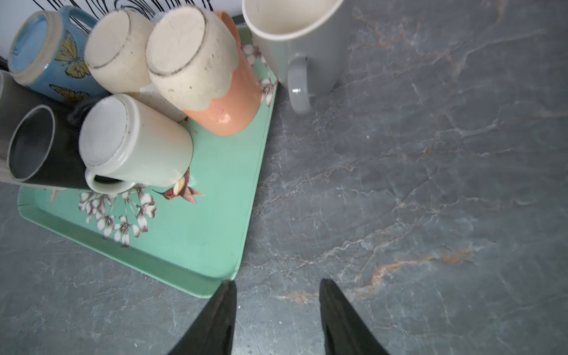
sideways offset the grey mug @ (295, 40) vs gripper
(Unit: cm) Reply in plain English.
Lining my fingers up with the grey mug @ (295, 40) takes a sideways move of 1.0 centimeters to the right.
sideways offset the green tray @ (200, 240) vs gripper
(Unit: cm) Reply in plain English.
Lining my fingers up with the green tray @ (200, 240) takes a sideways move of 9.5 centimeters to the left.
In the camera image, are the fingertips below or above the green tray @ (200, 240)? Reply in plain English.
In the camera image, the fingertips are below the green tray @ (200, 240).
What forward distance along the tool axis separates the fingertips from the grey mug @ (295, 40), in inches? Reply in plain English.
The grey mug @ (295, 40) lies ahead of the gripper tips, along the gripper axis, by 3.8 inches.
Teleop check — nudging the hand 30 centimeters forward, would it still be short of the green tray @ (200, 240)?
No
